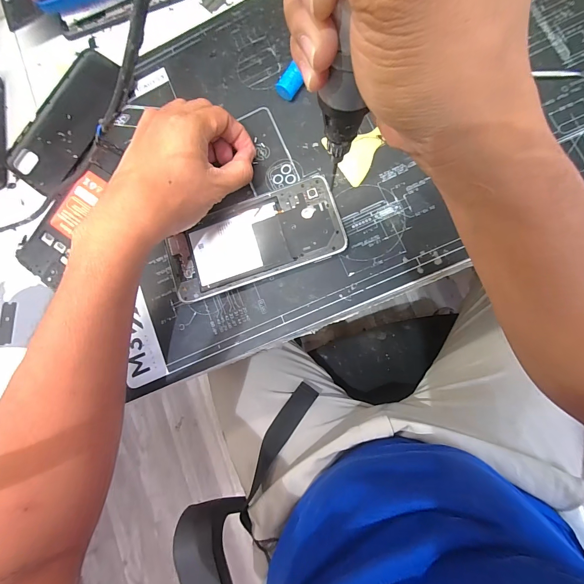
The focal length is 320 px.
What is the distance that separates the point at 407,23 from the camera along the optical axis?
0.300ft

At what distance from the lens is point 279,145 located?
309 millimetres

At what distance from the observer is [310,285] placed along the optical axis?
0.941 ft

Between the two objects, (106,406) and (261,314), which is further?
(261,314)

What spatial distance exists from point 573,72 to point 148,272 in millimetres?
421

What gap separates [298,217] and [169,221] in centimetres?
11.1

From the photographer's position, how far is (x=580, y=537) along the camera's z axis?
1.061ft

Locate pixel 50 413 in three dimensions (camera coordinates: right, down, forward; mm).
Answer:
(-156, 78, 203)

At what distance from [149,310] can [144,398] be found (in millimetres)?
953

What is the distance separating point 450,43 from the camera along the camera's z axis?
9.6cm

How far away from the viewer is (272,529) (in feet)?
1.21

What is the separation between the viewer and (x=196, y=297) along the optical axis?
0.29 m

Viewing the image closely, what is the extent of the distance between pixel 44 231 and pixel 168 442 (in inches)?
40.92

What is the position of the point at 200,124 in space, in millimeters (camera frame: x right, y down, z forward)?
(-71, -130, 246)

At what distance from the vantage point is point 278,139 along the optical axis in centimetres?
31.0

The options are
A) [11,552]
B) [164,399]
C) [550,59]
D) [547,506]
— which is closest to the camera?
[11,552]

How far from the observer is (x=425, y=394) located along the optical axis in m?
0.45

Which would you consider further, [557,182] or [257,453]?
[257,453]

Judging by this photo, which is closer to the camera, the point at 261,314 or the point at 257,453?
the point at 261,314

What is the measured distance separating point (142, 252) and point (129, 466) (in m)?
1.13

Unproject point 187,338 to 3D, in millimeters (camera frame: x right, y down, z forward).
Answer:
(-99, 44, 299)

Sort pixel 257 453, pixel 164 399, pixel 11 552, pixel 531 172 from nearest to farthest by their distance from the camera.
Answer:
pixel 531 172
pixel 11 552
pixel 257 453
pixel 164 399

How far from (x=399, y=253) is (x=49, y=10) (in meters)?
0.45
